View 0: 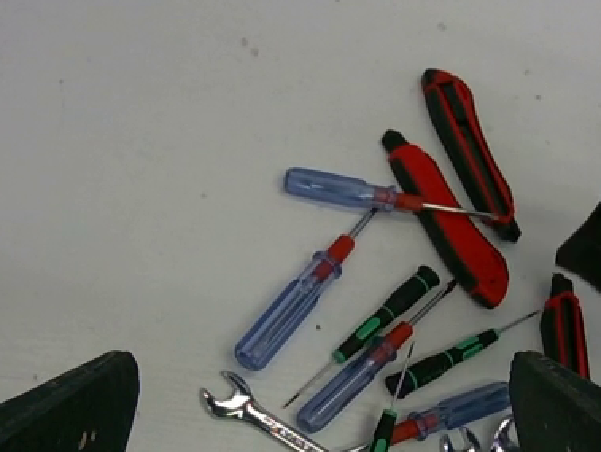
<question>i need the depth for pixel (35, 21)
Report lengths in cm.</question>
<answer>46cm.</answer>
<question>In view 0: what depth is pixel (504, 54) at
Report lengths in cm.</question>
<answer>57cm.</answer>
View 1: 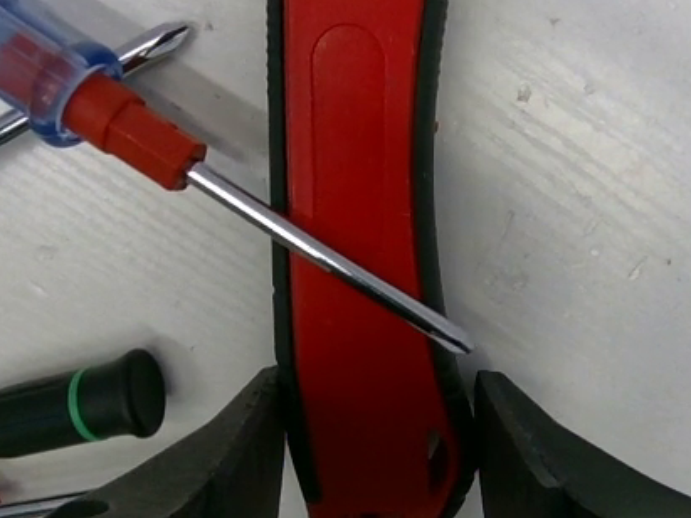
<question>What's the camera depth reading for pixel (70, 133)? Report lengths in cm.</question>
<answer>12cm.</answer>
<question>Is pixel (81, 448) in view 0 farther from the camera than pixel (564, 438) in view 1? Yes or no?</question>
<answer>Yes.</answer>
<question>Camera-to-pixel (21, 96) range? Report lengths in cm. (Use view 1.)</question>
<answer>12cm.</answer>
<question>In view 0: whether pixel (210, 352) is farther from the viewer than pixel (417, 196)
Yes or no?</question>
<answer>No.</answer>
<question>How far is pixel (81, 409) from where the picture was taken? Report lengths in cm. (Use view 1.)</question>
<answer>14cm.</answer>
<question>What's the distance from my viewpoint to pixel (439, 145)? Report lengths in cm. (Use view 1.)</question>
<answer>14cm.</answer>
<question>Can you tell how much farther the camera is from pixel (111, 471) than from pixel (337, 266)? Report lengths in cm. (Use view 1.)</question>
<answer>4cm.</answer>
